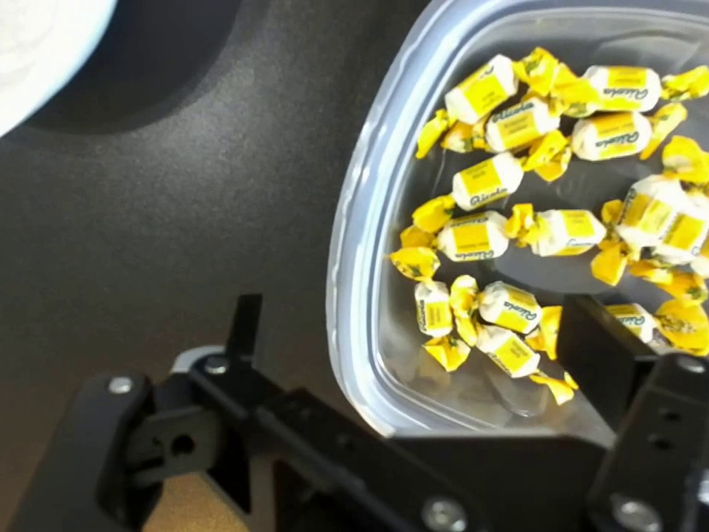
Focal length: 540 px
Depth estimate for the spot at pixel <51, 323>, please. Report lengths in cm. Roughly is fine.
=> 25 cm
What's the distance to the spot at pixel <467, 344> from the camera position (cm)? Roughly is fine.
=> 23 cm
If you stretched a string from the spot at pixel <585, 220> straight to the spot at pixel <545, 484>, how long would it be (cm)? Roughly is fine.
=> 14 cm
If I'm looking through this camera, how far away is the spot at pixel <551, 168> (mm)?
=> 205 mm
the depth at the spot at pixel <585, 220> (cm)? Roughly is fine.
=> 21 cm
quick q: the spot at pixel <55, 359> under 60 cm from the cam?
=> yes
